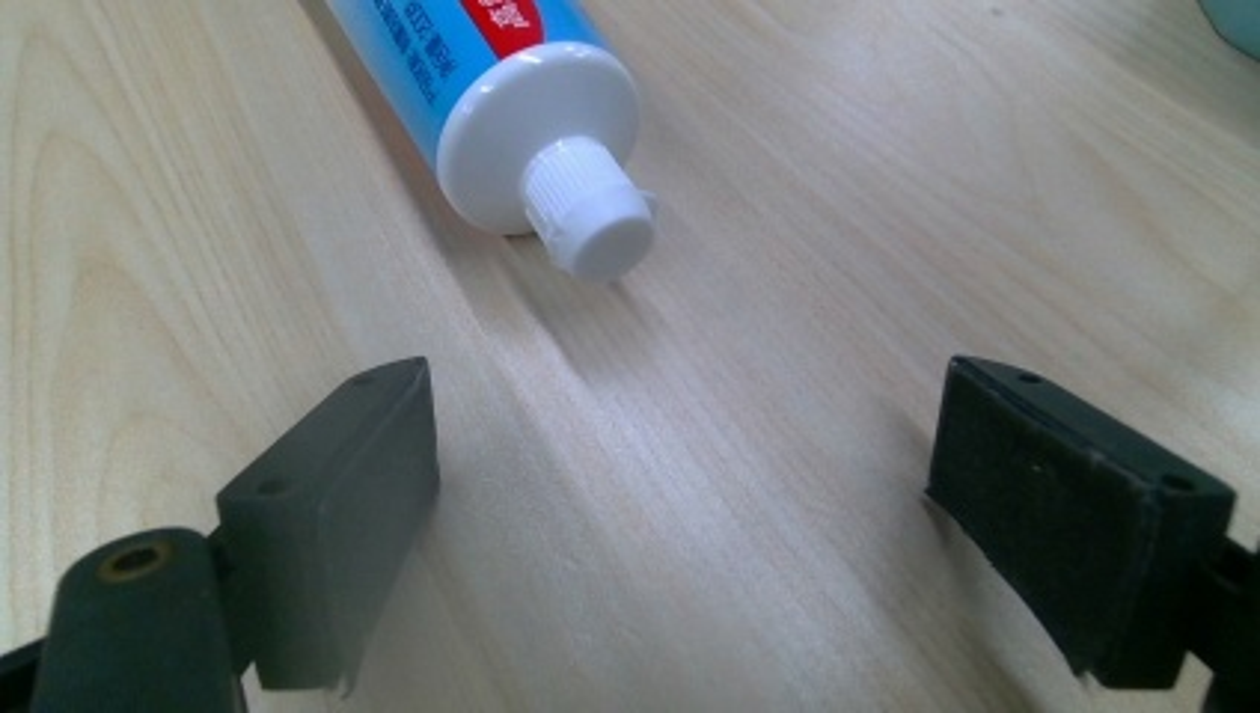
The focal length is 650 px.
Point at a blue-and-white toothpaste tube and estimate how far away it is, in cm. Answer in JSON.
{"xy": [506, 81], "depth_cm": 9.7}
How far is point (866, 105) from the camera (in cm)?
14.7
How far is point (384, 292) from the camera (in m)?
0.12
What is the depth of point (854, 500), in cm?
10.4
